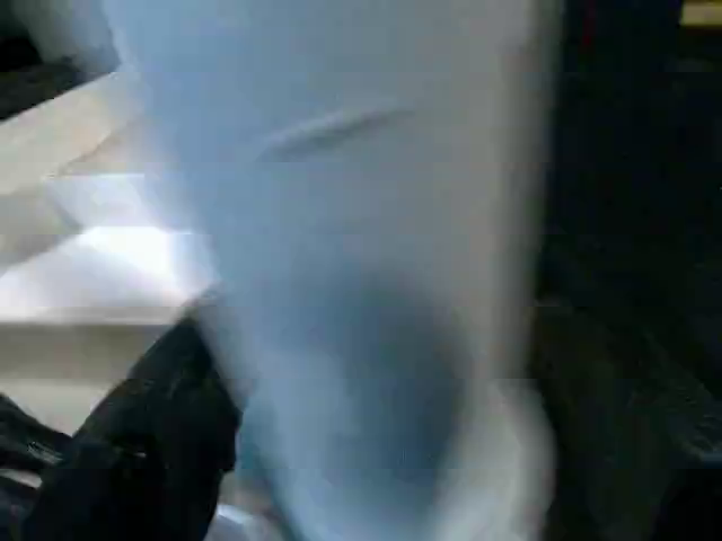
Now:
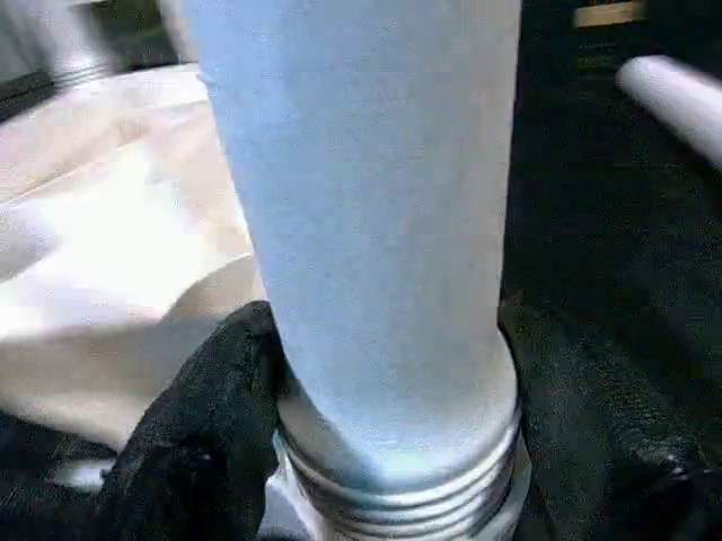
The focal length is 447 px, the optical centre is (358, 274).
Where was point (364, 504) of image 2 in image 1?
out of view
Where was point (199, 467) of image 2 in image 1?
on the gripper
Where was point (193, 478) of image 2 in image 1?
on the gripper
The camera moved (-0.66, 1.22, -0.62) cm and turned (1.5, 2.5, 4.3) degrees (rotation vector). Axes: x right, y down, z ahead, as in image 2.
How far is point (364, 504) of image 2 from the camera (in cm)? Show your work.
Match in image 1: out of view, so can't triangulate
Depth ≈ 8.2 cm
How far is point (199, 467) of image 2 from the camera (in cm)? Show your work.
Match in image 1: it moves with the camera, so can't triangulate
Depth ≈ 6.1 cm
